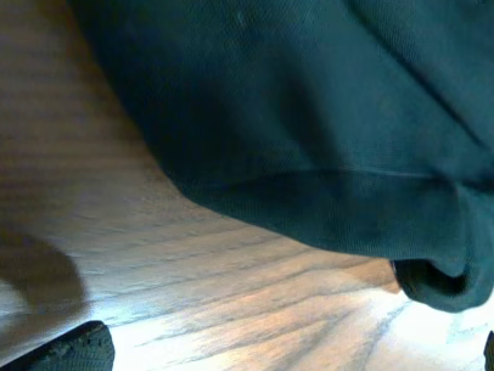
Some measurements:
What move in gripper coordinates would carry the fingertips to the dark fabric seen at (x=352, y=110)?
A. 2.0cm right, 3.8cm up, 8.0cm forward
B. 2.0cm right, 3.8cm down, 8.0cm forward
A.

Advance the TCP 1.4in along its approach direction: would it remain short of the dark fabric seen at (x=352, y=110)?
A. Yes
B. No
A.

